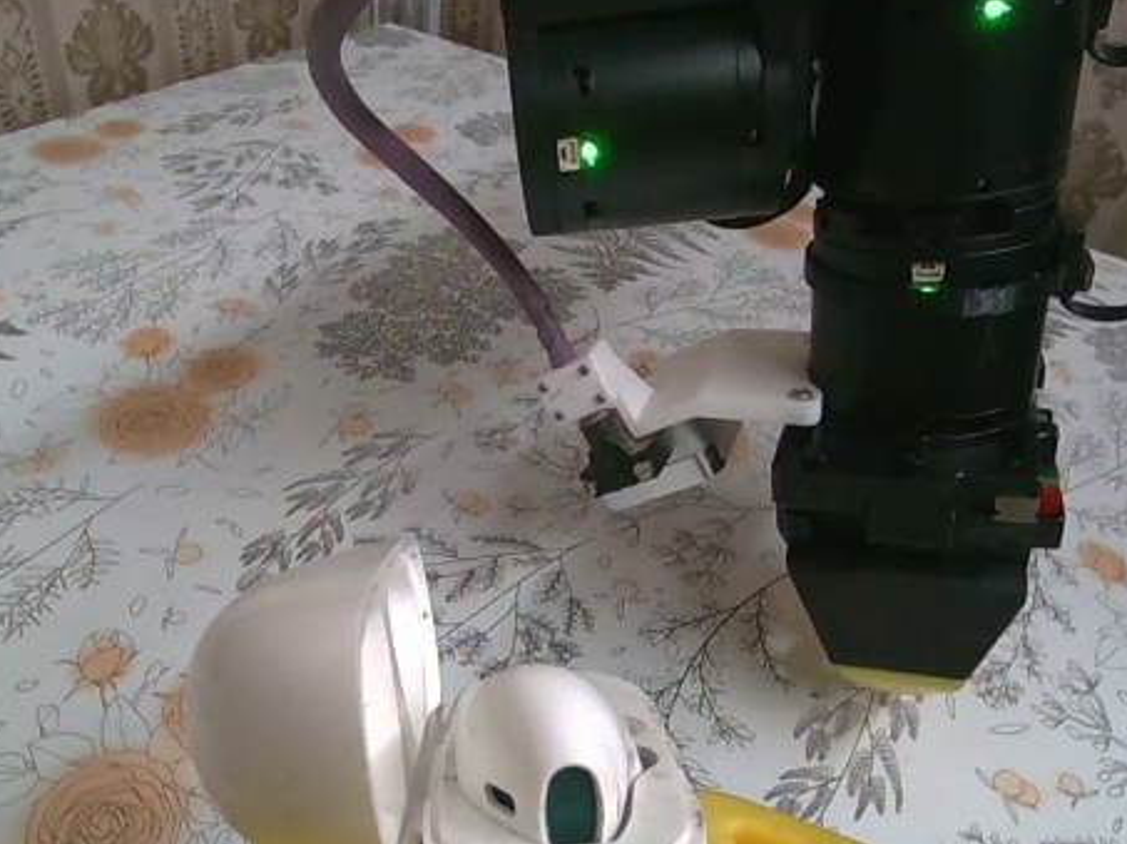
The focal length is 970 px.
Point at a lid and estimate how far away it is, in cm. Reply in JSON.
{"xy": [314, 693], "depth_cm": 6.1}
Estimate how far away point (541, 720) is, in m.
0.066
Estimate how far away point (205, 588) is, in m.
0.314
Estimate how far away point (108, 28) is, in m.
0.605
